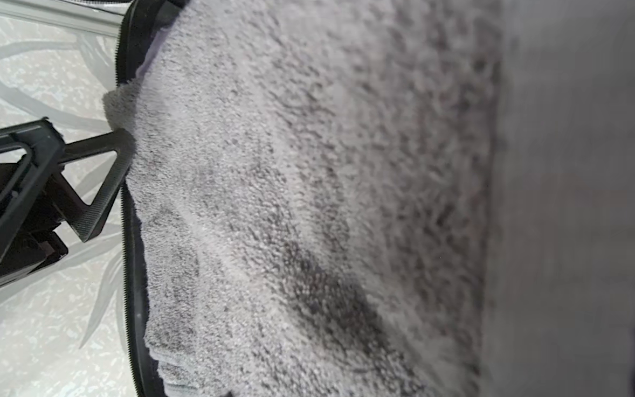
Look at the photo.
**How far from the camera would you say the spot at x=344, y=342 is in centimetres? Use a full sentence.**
The spot at x=344, y=342 is at a depth of 10.8 centimetres.

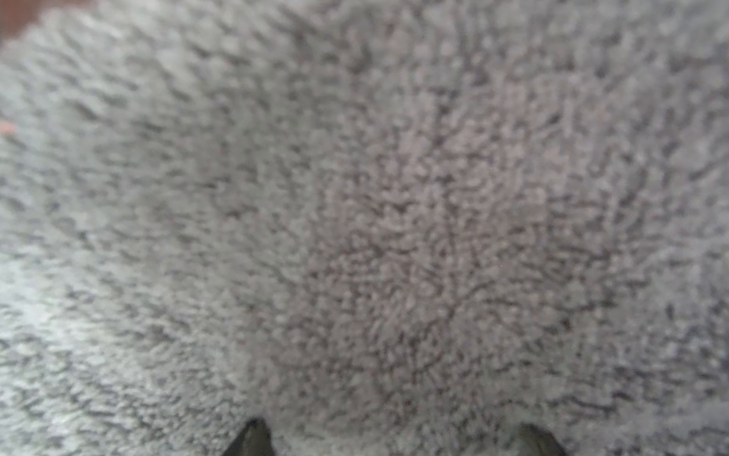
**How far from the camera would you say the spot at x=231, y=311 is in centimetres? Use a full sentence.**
The spot at x=231, y=311 is at a depth of 9.3 centimetres.

